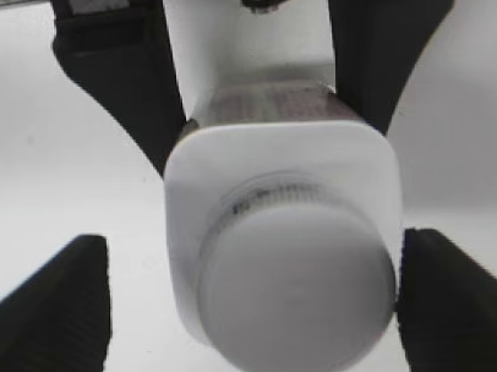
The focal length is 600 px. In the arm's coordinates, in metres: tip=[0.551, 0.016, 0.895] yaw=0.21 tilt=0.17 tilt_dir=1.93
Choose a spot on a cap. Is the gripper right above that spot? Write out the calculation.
Cap: pixel (295, 307)
Spot straight below the gripper: (256, 278)
Offset right in the picture ≈ 0.007 m
Offset up in the picture ≈ 0.000 m
Picture right, in the arm's axes = (cos(yaw), sin(yaw)) = (cos(0.21), sin(0.21)) = (0.978, 0.208)
Picture up, in the arm's axes = (-sin(yaw), cos(yaw)) = (-0.208, 0.978)
Move = offset right × picture right + offset up × picture up = 0.007 × (0.978, 0.208) + 0.000 × (-0.208, 0.978) = (0.007, 0.001) m
Goal = tip + move = (0.551, 0.016) + (0.007, 0.001) = (0.558, 0.017) m
Distance to move = √(0.007² + 0.001²) = 0.007 m
Lined up (within 0.02 m)? 0.007 < 0.02, so yes
